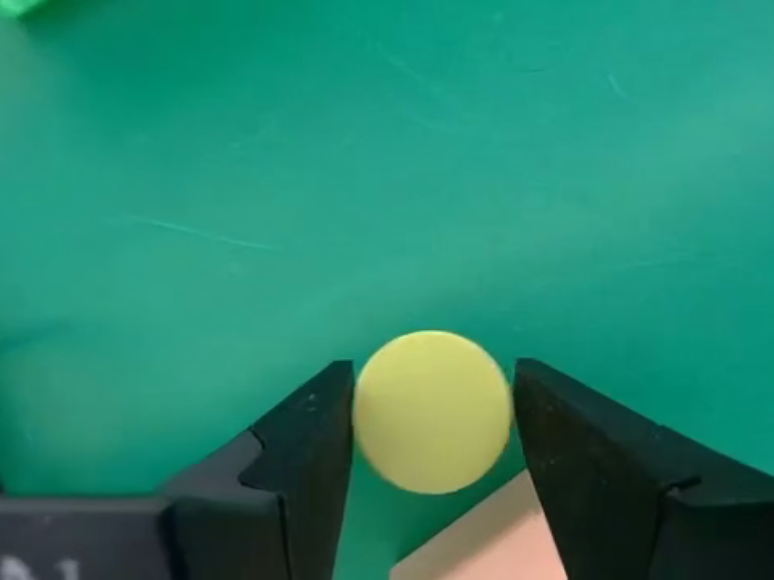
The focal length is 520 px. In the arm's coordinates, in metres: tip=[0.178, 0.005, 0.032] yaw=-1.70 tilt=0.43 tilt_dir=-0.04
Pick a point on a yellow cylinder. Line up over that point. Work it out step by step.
Yellow cylinder: at (429, 410)
Spot straight below the gripper: (432, 386)
Offset right in the picture ≈ -0.001 m
Offset up in the picture ≈ -0.004 m
Picture right, in the arm's axes = (cos(yaw), sin(yaw)) = (cos(-1.70), sin(-1.70)) = (-0.129, -0.992)
Picture up, in the arm's axes = (-sin(yaw), cos(yaw)) = (0.992, -0.129)
Move = offset right × picture right + offset up × picture up = -0.001 × (-0.129, -0.992) + (-0.004) × (0.992, -0.129) = (-0.004, 0.002) m
New position = tip + move = (0.178, 0.005) + (-0.004, 0.002) = (0.174, 0.007) m
Distance to move = √((-0.004)² + 0.002²) = 0.004 m
Lined up already (within 0.02 m)? 0.004 < 0.02, so yes
